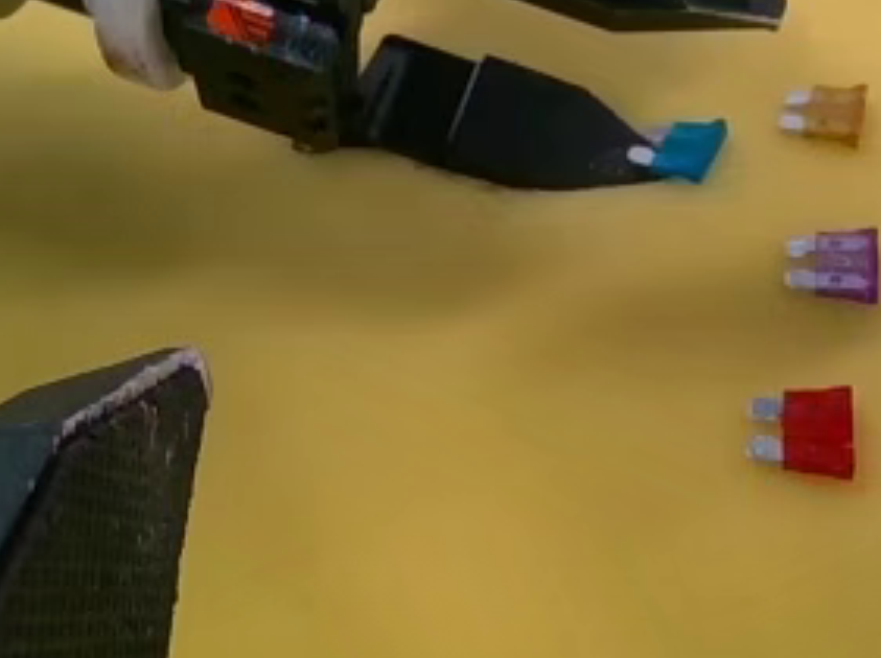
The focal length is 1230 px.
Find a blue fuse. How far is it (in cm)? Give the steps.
Pixel: (685, 151)
Endpoints: (631, 157), (719, 151)
Apparent span = sqrt((719 - 631)^2 + (157 - 151)^2) = 88 px
Physical span: about 2.0 cm
Distance from the camera = focal length * physical span / apparent span = 1230 * 2.0 / 88 = 28.0 cm
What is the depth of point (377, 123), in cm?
28.2
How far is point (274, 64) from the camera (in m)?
0.23
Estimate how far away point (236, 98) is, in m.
0.25
